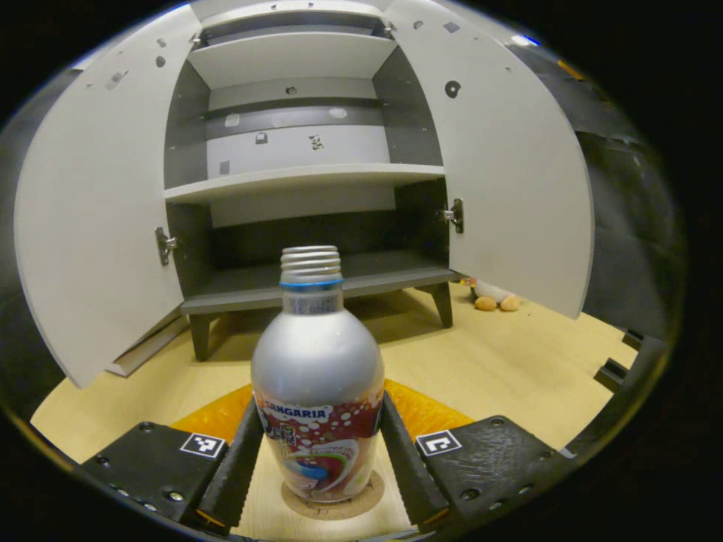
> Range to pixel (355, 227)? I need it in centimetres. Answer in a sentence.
The estimated depth of pixel (355, 227) from the camera is 57.1 centimetres.
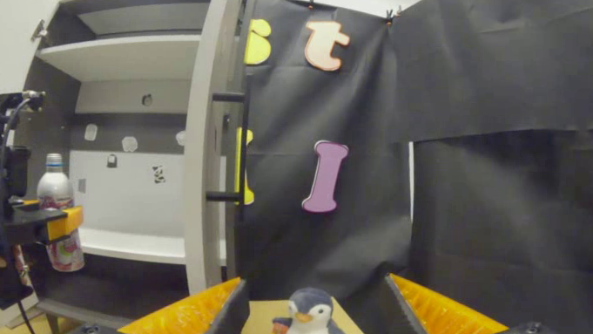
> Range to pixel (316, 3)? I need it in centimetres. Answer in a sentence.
The estimated depth of pixel (316, 3) from the camera is 109.7 centimetres.
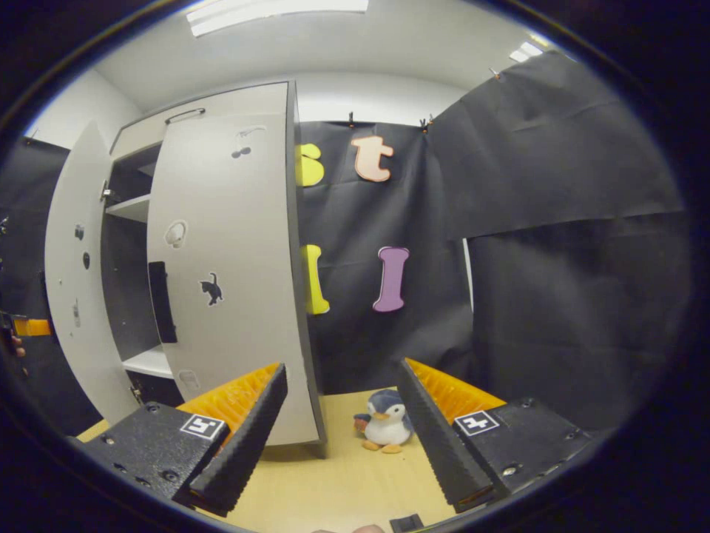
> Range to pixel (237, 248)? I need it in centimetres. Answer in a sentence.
The estimated depth of pixel (237, 248) from the camera is 37.5 centimetres.
